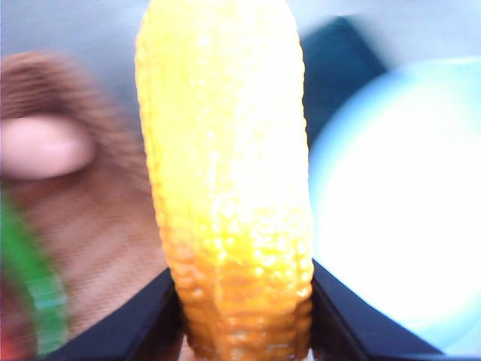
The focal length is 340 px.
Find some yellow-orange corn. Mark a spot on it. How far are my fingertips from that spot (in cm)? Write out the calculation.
Where the fingertips would meet: at (248, 262), depth ≈ 12.3 cm
Yellow-orange corn: at (219, 65), depth ≈ 8.0 cm
Ahead = object depth - fingertip depth = 8.0 - 12.3 = -4.3 cm
Right of the fingertips ≈ -0.7 cm
Down from the fingertips ≈ -5.7 cm
Straight-line distance = sqrt(ahead^2 + right^2 + down^2) = sqrt((-4.3)^2 + (-0.7)^2 + (-5.7)^2) = 7.2 cm
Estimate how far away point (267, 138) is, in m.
0.083
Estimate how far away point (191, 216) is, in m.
0.081
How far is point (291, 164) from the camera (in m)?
0.086
